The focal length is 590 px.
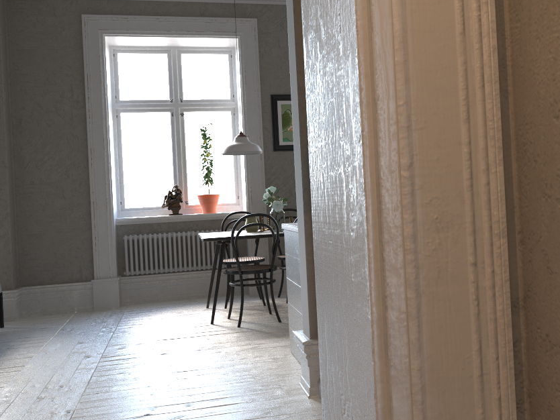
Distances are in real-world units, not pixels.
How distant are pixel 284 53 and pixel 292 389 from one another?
4.22 meters

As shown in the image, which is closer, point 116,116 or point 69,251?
point 69,251

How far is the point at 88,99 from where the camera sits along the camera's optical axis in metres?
6.11

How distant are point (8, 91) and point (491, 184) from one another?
6.02 metres

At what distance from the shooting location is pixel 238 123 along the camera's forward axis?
675cm

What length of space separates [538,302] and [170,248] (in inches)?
226

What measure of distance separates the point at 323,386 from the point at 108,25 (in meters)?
5.71

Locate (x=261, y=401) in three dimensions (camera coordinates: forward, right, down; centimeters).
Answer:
(305, -9, 97)

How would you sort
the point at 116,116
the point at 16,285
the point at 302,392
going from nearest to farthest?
the point at 302,392 → the point at 16,285 → the point at 116,116

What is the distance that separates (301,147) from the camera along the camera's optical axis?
120 inches

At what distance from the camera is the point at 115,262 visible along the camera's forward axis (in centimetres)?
620

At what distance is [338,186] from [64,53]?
577 cm

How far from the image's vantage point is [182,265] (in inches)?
257

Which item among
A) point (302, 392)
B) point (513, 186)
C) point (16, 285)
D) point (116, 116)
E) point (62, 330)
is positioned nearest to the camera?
point (513, 186)

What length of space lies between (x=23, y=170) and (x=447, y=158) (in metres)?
5.88

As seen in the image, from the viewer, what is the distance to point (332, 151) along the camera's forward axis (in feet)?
3.40

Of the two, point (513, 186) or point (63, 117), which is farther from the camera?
point (63, 117)

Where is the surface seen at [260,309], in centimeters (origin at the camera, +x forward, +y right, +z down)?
(560, -17, 93)

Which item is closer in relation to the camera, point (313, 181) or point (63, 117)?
point (313, 181)

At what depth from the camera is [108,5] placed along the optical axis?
616cm

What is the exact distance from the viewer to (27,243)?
6061 mm

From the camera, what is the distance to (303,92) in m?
3.06

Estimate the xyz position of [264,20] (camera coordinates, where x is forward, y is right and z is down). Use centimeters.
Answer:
(642, -16, -206)
